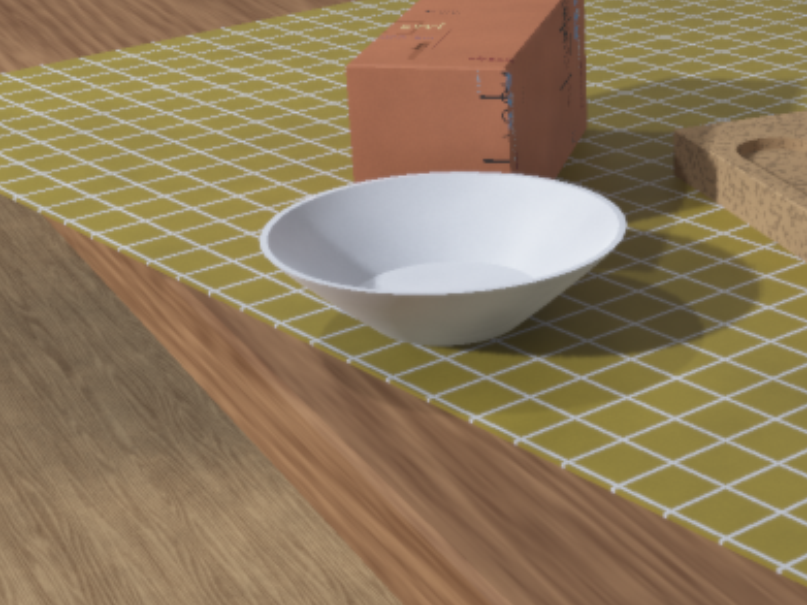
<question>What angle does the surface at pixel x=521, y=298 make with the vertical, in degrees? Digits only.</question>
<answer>47</answer>
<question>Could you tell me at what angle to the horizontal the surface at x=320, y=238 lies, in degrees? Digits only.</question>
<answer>43</answer>
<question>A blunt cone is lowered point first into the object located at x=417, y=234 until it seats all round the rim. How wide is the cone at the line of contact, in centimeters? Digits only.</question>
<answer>10</answer>
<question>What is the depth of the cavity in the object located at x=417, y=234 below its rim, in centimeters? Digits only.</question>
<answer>2</answer>
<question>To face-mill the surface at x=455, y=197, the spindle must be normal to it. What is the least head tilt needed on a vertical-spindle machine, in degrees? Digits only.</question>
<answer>44</answer>
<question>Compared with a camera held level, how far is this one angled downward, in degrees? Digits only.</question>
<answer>21</answer>
